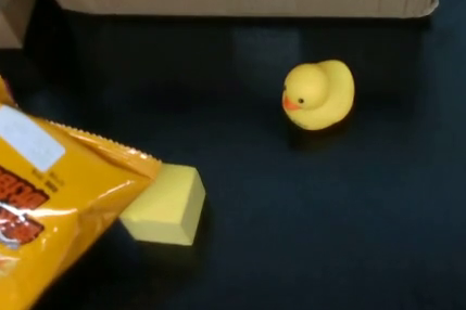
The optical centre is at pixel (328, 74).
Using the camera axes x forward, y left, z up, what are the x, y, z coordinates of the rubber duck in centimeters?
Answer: (41.7, 0.5, -1.3)
